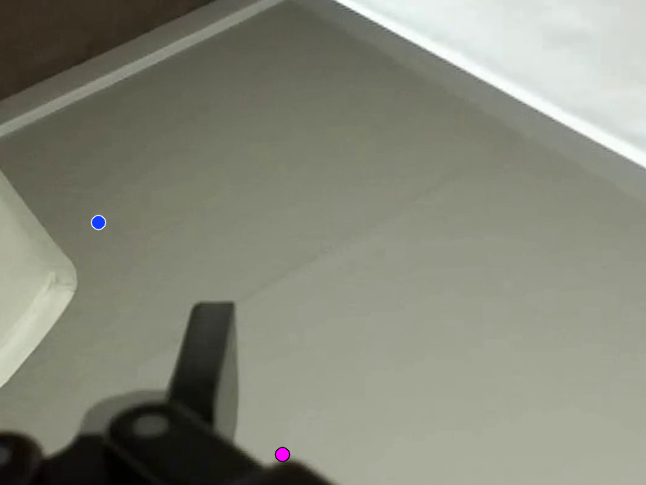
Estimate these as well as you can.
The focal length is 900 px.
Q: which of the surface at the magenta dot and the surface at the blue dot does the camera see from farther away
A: surface at the blue dot
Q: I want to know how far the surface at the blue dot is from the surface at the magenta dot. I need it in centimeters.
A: 46.4
